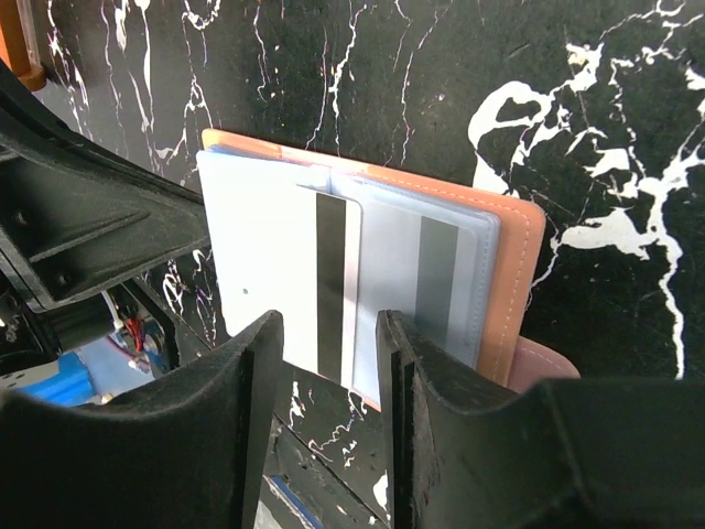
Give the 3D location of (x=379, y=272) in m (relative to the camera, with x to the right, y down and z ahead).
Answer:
(0.009, 0.001, 0.147)

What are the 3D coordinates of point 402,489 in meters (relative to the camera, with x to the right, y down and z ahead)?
(0.011, 0.051, 0.099)

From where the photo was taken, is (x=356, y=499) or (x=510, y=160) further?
(x=356, y=499)

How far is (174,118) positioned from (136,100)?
4.1 centimetres

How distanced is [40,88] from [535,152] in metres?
0.372

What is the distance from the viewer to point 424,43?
0.116 metres

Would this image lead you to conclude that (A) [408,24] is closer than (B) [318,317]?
Yes

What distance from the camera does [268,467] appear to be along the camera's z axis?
0.302 metres

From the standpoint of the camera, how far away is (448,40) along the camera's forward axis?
0.111 meters

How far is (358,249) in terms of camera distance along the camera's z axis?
0.489 ft

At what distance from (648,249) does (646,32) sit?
4.5 centimetres

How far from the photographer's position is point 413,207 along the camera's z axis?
130 mm

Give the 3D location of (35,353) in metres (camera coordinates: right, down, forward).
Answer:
(-0.244, 0.065, 0.330)

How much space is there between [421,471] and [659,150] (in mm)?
82

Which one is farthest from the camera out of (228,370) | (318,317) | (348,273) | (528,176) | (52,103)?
(52,103)

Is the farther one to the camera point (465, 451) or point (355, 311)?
point (355, 311)

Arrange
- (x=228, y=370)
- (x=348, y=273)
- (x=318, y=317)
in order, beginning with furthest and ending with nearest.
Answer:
(x=318, y=317) → (x=348, y=273) → (x=228, y=370)

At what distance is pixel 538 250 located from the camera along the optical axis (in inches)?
4.41

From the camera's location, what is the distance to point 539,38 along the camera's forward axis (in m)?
0.097

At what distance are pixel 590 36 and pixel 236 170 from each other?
4.76 inches

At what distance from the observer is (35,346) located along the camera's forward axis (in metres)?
0.329

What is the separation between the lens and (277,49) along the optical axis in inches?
6.04

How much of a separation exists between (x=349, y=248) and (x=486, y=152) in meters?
0.057
